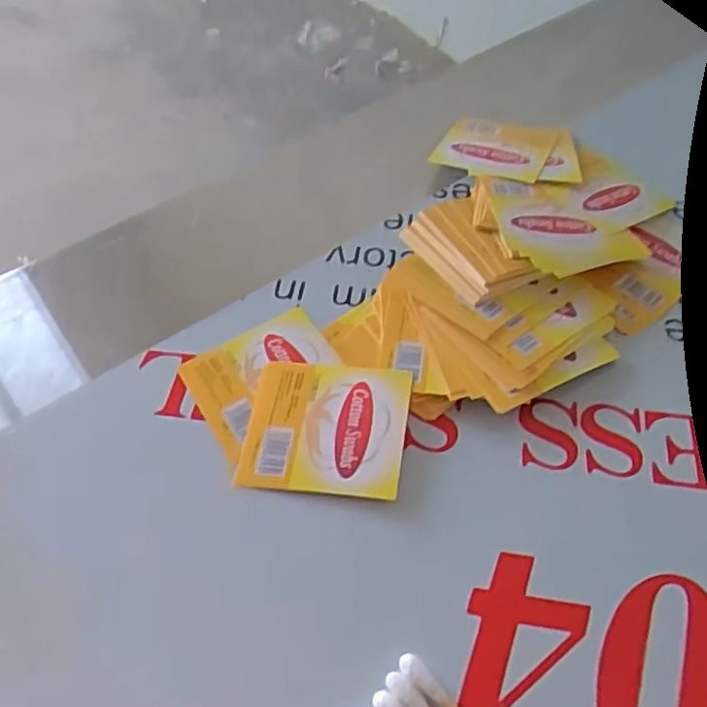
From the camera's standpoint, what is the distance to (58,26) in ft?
3.933

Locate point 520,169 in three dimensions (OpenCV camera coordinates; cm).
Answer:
(5.9, -6.6, 24.9)

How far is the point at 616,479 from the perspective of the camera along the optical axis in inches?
7.22

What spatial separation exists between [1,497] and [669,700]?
170mm

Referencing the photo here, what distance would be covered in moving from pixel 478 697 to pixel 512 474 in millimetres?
56

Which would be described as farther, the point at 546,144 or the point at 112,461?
the point at 546,144

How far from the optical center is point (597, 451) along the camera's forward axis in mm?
189

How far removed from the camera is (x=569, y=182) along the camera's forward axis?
24.4 centimetres

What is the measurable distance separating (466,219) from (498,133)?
0.058m

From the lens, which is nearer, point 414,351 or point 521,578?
point 521,578

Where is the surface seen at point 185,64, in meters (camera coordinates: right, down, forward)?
(-0.295, -0.505, 1.224)

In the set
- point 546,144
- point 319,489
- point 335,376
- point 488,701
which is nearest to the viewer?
point 488,701

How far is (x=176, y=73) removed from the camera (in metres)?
1.264

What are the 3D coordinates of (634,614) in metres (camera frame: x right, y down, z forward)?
(0.066, 0.061, 0.164)

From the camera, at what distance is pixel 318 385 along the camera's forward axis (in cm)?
20.2

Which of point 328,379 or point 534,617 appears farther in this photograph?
point 328,379

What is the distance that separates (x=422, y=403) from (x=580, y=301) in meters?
0.061

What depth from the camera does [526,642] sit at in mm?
160

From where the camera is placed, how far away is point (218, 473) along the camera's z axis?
0.623 feet

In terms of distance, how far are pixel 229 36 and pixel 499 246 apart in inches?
43.49

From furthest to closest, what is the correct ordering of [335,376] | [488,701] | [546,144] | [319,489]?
[546,144]
[335,376]
[319,489]
[488,701]

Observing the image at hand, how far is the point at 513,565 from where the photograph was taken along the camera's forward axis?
171 millimetres
